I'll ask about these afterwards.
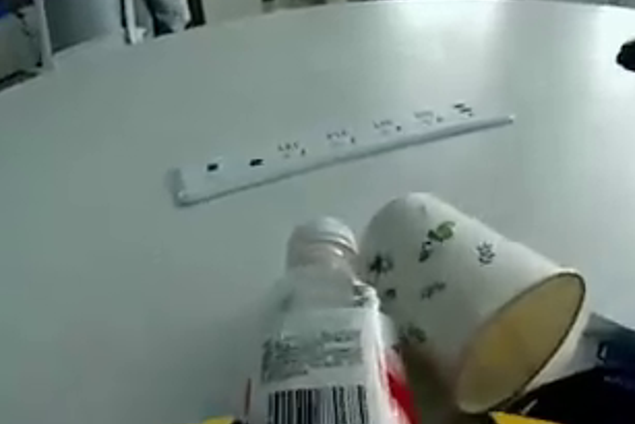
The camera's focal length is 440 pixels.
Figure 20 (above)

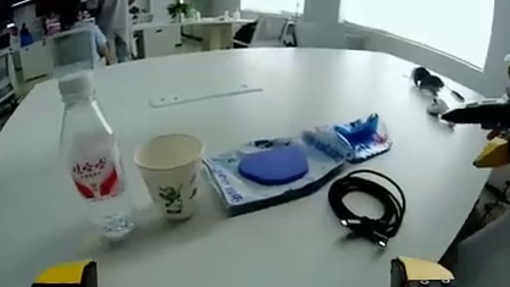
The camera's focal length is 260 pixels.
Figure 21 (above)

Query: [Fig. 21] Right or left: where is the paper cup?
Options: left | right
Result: left
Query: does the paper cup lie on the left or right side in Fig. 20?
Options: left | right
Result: right
